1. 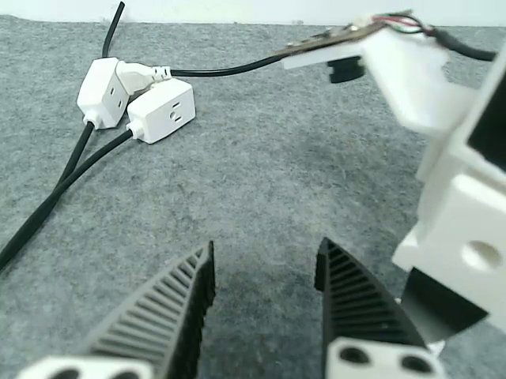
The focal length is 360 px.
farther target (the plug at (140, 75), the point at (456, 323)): the plug at (140, 75)
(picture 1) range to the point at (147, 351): 0.079 m
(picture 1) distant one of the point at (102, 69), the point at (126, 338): the point at (102, 69)
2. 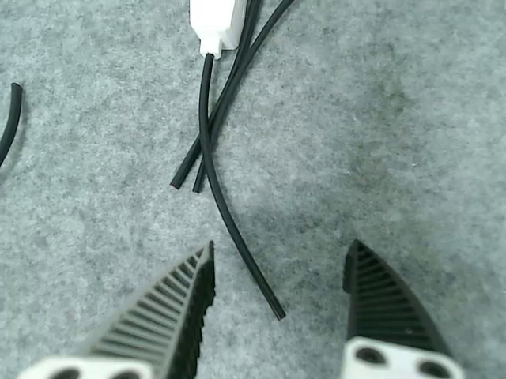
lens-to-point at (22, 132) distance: 0.183 m
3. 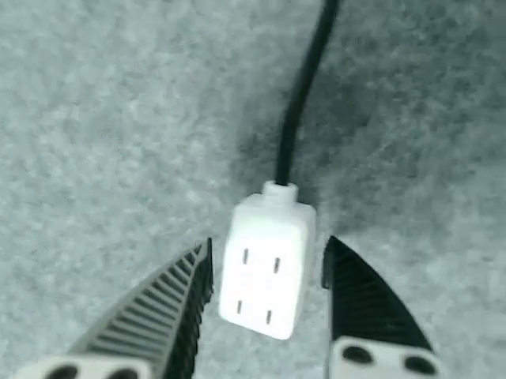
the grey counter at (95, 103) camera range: 0.164 m
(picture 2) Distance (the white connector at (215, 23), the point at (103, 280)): 0.127 m
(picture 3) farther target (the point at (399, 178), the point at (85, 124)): the point at (85, 124)
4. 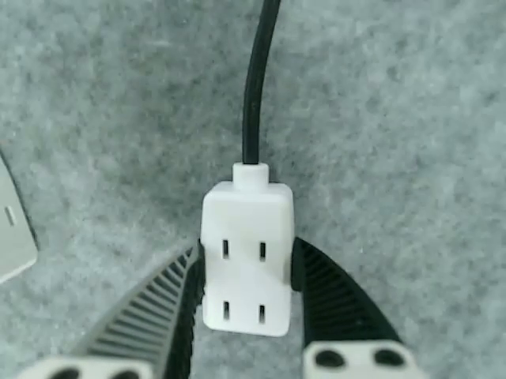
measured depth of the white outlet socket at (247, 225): 0.109 m
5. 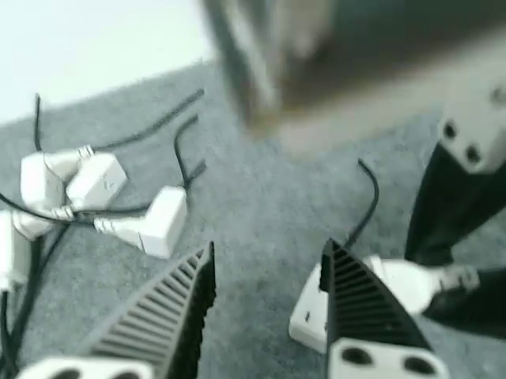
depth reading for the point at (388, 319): 0.087 m
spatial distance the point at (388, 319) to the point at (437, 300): 0.059 m
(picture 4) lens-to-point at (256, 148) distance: 0.109 m
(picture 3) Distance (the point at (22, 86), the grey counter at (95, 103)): 0.047 m
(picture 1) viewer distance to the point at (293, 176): 0.256 m
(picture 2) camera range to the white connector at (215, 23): 0.161 m
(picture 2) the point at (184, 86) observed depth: 0.181 m
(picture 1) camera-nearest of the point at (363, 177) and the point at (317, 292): the point at (317, 292)
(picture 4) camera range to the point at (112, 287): 0.140 m
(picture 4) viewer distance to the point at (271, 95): 0.119 m
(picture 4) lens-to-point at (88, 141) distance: 0.127 m
